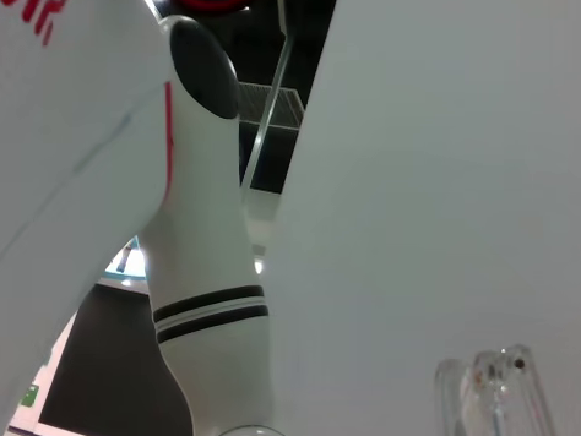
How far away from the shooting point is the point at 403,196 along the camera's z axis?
78.8cm

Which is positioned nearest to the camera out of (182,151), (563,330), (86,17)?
(86,17)

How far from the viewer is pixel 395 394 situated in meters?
0.729

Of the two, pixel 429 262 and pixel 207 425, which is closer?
pixel 207 425

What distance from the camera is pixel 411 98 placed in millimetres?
819

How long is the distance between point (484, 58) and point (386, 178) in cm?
17.0

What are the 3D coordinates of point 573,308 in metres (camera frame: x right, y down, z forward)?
(0.267, 0.085, 0.699)

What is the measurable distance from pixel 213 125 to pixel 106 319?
4006 mm

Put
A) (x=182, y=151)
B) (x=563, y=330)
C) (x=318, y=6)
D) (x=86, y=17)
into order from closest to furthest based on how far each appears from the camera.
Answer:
(x=86, y=17) → (x=182, y=151) → (x=563, y=330) → (x=318, y=6)

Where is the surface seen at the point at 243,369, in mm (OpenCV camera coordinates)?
(-27, 86, 424)

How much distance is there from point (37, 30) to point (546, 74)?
2.148 feet

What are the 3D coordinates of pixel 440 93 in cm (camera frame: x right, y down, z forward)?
(16.5, -13.7, 80.9)

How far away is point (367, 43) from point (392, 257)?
0.855 ft

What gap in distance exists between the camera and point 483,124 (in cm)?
78.3

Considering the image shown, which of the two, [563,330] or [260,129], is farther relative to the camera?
[260,129]

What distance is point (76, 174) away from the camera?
29.0 cm

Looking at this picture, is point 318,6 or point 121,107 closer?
point 121,107

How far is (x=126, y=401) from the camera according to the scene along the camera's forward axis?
4085 mm

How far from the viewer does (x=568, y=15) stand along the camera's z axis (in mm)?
787

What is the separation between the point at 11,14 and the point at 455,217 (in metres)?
0.606

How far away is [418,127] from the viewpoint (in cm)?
80.6

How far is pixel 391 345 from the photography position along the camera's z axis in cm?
74.4

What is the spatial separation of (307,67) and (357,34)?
3.204 m
